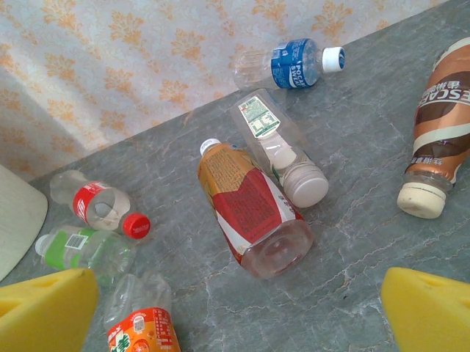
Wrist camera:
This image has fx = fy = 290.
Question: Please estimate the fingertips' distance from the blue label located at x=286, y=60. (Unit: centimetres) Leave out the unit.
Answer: 34.6

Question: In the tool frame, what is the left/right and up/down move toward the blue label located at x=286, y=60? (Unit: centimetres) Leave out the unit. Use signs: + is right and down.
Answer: 6.4, -4.2

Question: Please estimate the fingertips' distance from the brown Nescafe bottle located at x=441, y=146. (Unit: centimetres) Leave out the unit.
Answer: 22.1

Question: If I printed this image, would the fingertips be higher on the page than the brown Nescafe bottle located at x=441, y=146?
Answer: no

